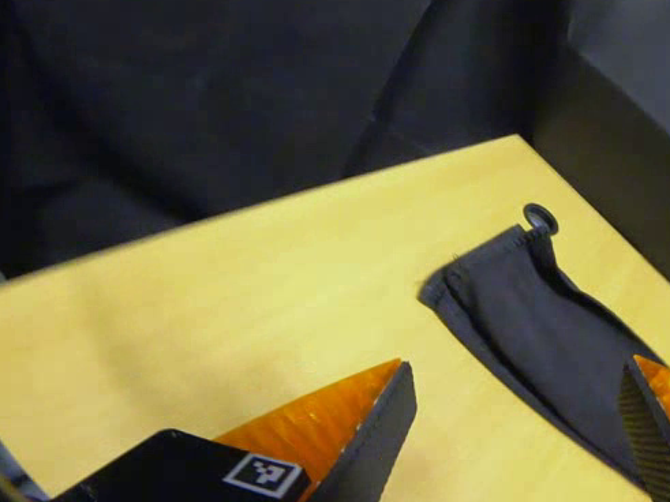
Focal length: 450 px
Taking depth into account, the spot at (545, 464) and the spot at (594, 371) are 125mm apart.
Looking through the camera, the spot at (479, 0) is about 536mm away.
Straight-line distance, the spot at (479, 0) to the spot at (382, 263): 483mm.
